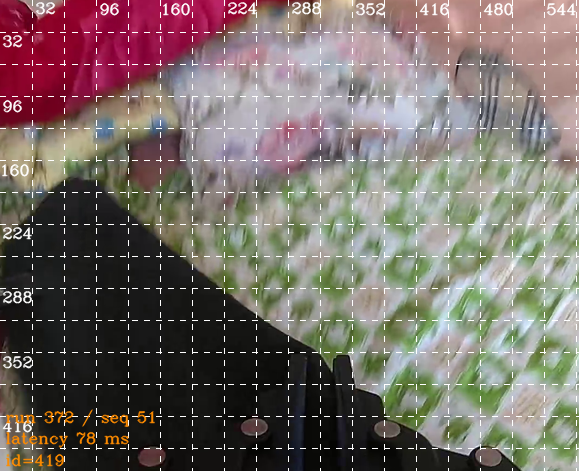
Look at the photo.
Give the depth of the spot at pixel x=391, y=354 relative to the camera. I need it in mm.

230

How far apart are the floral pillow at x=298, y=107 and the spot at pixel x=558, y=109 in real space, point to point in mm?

332

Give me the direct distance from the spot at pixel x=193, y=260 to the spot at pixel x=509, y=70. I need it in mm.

462

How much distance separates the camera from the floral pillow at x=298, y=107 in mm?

401

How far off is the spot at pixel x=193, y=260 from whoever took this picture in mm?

343

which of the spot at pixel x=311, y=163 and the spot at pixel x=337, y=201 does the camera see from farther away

spot at pixel x=311, y=163

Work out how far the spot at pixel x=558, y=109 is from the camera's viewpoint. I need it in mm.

289

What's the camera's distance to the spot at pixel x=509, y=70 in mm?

329

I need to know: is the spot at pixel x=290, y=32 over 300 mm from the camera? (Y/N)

Y

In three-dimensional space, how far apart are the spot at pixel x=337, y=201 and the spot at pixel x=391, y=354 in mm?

189

